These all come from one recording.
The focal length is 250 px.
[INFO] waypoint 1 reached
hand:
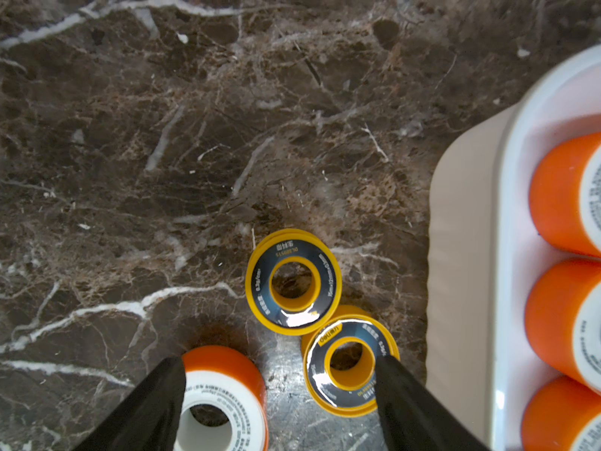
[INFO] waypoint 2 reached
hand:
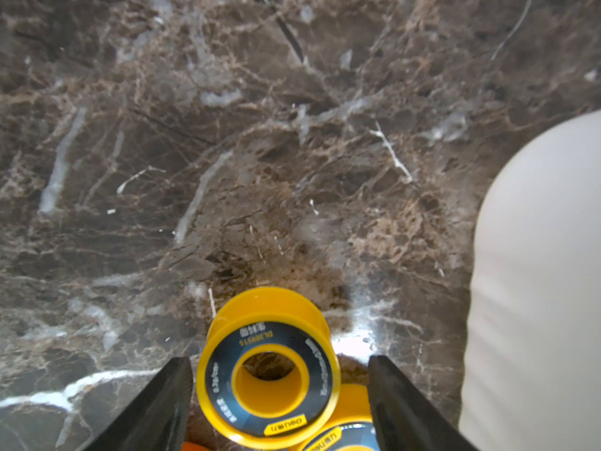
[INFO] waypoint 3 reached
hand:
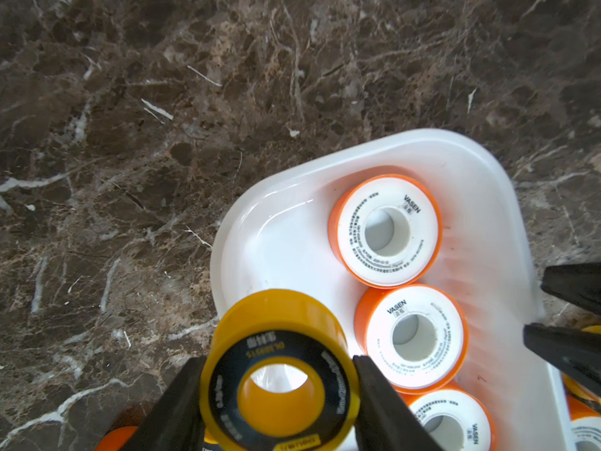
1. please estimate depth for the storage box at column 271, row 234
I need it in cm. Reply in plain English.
Approximately 19.0 cm.
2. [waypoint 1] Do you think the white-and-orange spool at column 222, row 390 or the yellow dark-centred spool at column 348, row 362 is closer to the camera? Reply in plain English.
Looks like the white-and-orange spool.
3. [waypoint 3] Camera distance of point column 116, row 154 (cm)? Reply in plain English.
It's 17.8 cm away.
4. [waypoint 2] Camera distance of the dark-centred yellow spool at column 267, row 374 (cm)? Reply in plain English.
Its depth is about 11.5 cm.
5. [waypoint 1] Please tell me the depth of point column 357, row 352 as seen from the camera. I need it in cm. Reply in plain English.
16.8 cm from the camera.
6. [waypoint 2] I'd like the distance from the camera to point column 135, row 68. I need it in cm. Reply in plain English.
About 8.7 cm from the camera.
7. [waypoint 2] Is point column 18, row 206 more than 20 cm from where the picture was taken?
no
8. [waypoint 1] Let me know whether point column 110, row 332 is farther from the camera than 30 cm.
no
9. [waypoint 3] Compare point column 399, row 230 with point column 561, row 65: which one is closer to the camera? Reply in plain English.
Going with point column 399, row 230.
